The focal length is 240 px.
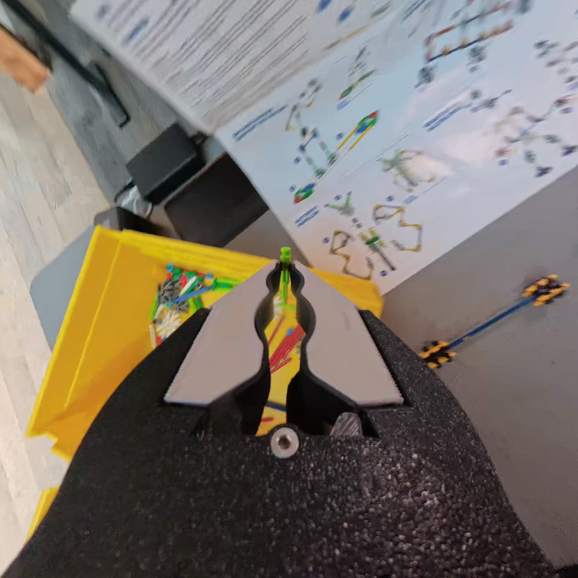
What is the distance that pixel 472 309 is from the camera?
25.1 centimetres

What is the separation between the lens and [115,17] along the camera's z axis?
4.94 inches

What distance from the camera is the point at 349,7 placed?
0.18 meters

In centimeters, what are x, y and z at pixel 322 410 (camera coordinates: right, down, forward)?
(1.0, 3.6, 7.2)

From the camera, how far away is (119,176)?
1.33 metres

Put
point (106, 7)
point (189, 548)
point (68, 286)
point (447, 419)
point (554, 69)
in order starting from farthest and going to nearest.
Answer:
point (68, 286) > point (554, 69) > point (106, 7) > point (447, 419) > point (189, 548)

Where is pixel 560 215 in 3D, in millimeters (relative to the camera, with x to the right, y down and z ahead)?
(274, -74, 244)

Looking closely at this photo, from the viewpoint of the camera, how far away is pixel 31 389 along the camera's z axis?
1.26 m

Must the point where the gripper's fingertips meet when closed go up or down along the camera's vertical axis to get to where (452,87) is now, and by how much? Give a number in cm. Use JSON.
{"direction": "up", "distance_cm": 22.0}

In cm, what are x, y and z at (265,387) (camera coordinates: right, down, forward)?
(-0.7, 3.0, 7.5)

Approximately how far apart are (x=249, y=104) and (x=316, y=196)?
0.12m

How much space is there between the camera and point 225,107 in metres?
0.21

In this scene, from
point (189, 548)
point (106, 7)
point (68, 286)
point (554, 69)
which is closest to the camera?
point (189, 548)

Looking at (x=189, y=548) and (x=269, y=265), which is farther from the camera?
(x=269, y=265)

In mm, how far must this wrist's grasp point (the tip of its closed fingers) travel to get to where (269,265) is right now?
29

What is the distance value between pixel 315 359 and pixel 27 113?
260.5cm

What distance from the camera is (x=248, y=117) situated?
0.799ft

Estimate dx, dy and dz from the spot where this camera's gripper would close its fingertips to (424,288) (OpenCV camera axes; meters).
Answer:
(0.148, 0.014, 0.113)

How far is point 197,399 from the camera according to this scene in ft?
0.21

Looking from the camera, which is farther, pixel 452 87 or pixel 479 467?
pixel 452 87

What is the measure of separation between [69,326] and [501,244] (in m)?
0.45

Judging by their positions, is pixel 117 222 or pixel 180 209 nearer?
pixel 117 222

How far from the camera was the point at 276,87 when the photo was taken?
222mm

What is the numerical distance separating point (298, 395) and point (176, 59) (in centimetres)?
29.7

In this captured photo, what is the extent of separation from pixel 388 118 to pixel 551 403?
1.124 feet

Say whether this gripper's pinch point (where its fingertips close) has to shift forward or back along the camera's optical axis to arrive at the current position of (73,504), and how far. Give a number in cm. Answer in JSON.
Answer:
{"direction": "back", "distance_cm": 10.6}

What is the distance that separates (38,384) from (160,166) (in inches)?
62.22
